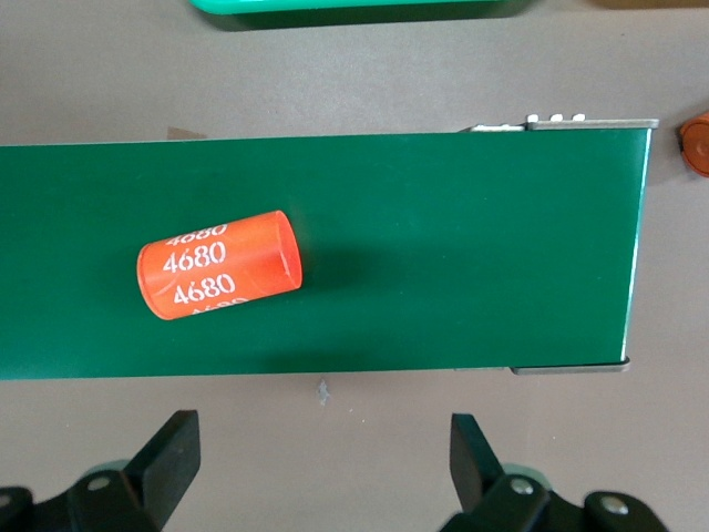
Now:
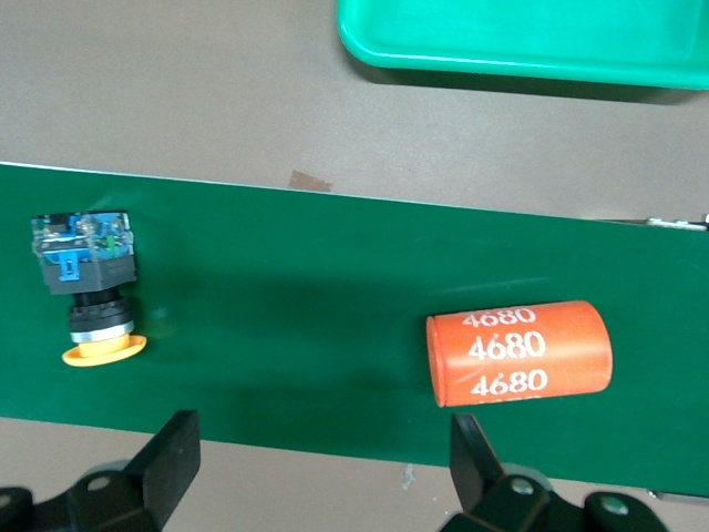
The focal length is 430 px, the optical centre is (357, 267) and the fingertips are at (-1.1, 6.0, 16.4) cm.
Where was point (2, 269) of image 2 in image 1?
out of view
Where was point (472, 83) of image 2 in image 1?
[318, 19]
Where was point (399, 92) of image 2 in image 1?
[253, 38]
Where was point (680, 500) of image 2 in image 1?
[533, 372]
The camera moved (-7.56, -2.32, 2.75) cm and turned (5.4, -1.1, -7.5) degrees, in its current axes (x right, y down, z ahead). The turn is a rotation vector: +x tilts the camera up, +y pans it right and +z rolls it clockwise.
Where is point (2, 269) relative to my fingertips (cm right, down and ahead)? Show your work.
Match in image 1: out of view, so can't triangulate
Depth by eye ≈ 23.7 cm
Right of the camera ≈ -19.8 cm
Down from the camera ≈ 0.1 cm
From the fingertips = (right, down, depth) - fingertips = (-19.8, 0.1, 23.7) - (-1.1, 6.0, 16.4) = (-18.7, -5.9, 7.3) cm
Would the fingertips close on that exact spot? no
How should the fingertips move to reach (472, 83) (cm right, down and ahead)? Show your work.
Match in image 1: (318, 19)
Lens distortion: small
Without the rotation = (318, 19) rotated by (-5.4, 1.1, 7.5) degrees = (356, 68)
Disparity in x = 356 - 472 = -116 px
Pixels from centre = 356 - 357 = -1 px
Depth = (focal length * move right - pixels from centre * move ahead) / disparity = (430 * (-7.56) - (-1) * 2.75) / (-116) = (-3250.8 - (-2.75)) / (-116) = -3248.05 / (-116) = 28.0 cm
Right of the camera ≈ 7.6 cm
Down from the camera ≈ -12.1 cm
From the fingertips = (right, down, depth) - fingertips = (7.6, -12.1, 28.0) - (-1.1, 6.0, 16.4) = (8.7, -18.1, 11.6) cm
Would the fingertips close on that exact spot? no
